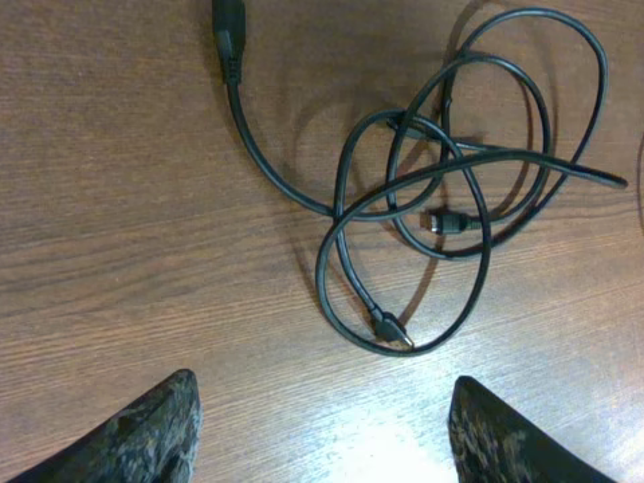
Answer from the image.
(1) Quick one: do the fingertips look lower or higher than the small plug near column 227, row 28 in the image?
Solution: lower
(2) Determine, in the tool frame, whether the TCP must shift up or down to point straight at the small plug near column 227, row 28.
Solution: up
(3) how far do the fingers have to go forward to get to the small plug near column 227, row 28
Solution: approx. 17.4 centimetres
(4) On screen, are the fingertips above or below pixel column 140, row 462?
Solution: above
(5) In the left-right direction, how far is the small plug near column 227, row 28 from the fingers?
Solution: left by 5.4 centimetres
